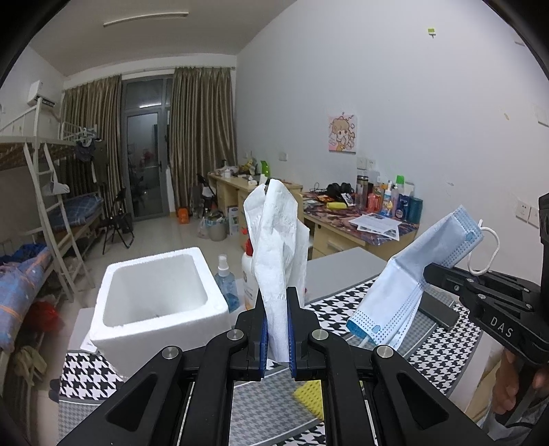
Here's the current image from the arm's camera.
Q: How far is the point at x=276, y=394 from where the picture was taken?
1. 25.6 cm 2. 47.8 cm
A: 1
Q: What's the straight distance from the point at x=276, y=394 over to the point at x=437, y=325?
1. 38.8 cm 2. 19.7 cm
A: 1
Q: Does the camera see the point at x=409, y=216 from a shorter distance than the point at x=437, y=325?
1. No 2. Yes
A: 1
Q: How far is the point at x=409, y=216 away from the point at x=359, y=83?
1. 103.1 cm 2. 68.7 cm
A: 1
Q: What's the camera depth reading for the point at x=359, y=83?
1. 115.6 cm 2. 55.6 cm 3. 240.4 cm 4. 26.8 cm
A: 1
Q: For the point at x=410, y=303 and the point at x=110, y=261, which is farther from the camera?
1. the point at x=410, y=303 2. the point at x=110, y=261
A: 2
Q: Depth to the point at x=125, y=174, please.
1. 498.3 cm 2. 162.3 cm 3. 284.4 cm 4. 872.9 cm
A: 3
